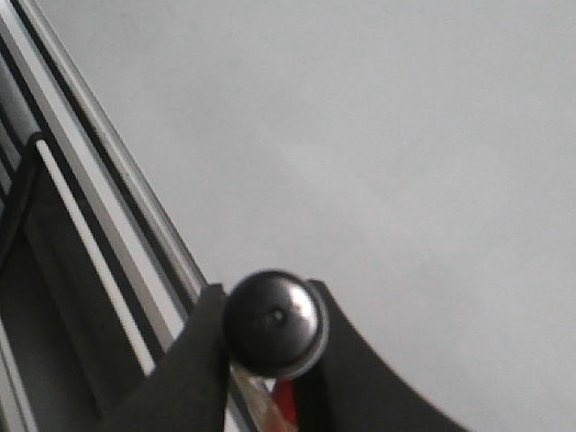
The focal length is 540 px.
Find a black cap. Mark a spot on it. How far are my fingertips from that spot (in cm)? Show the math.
Where the fingertips would meet: at (268, 324), depth ≈ 11.7 cm
Black cap: at (276, 321), depth ≈ 8.0 cm
Forward = object depth - fingertip depth = 8.0 - 11.7 = -3.7 cm
Right of the fingertips ≈ 0.1 cm
Down from the fingertips ≈ -1.1 cm
Distance = √(forward² + right² + down²) = √((-3.7)² + 0.1² + (-1.1)²) = 3.9 cm
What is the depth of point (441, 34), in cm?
23.2
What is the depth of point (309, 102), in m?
0.287
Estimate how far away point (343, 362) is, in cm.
8.1
